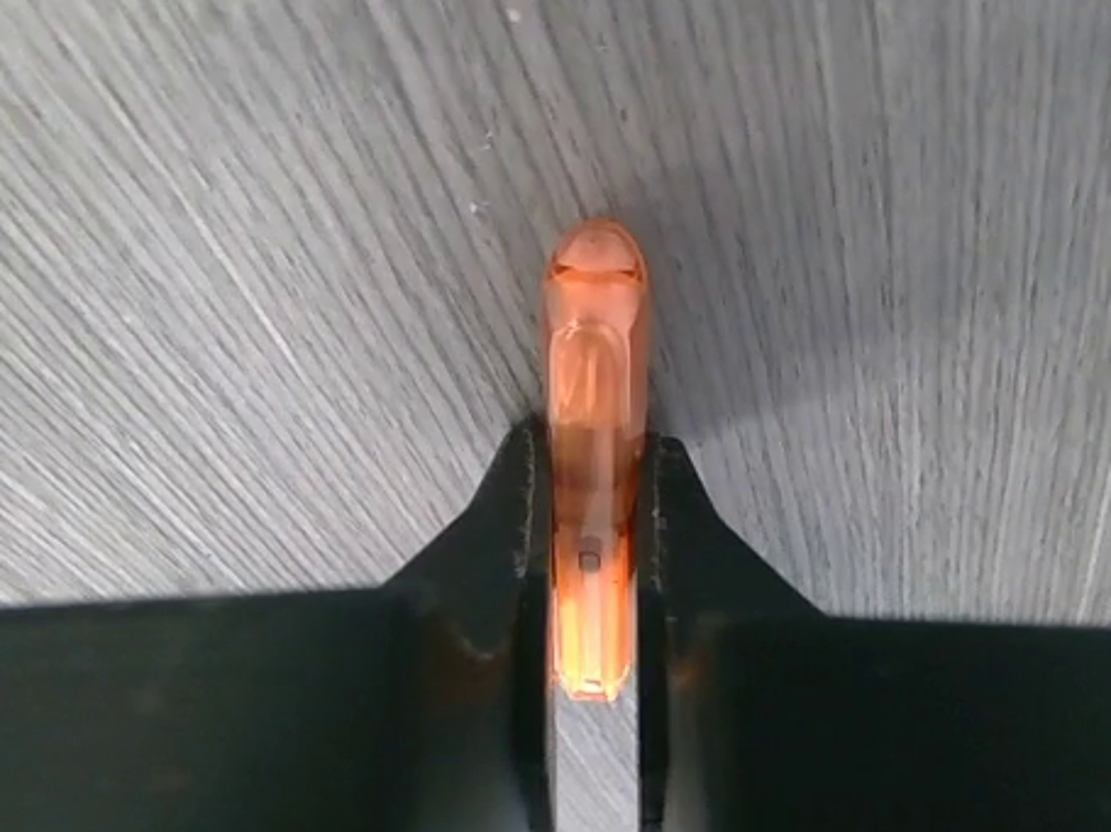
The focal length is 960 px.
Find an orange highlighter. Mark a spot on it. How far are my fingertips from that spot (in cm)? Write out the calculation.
Where the fingertips would meet: pixel (603, 448), depth ~ 14.9 cm
Orange highlighter: pixel (594, 286), depth ~ 11.7 cm
Forward = object depth - fingertip depth = 11.7 - 14.9 = -3.2 cm
Right of the fingertips ~ 0.0 cm
Down from the fingertips ~ -2.4 cm
Total distance = sqrt(forward**2 + right**2 + down**2) = sqrt((-3.2)**2 + 0.0**2 + (-2.4)**2) = 4.0 cm
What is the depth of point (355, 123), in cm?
10.7
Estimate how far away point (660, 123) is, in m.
0.111
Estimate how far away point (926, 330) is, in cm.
13.9
